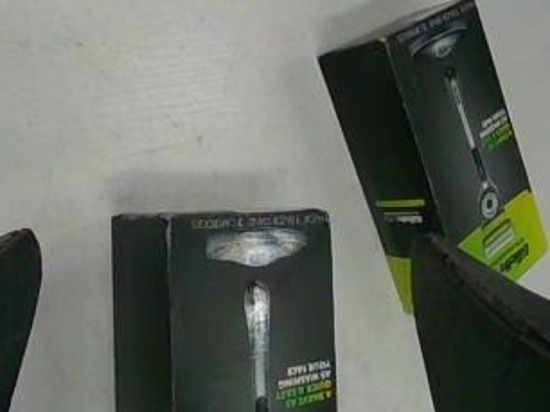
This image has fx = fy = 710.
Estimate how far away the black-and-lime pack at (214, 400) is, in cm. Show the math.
Real size ~ 10.7 cm
Edge pixels: (117, 402), (335, 398)
Size in the image = sqrt((335 - 117)**2 + (402 - 398)**2) = 218 px
Distance = focal length * real size / size in the image = 710 * 10.7 / 218 = 34.8 cm
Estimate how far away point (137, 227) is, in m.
0.325
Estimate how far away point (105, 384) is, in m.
0.339
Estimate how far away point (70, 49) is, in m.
0.340
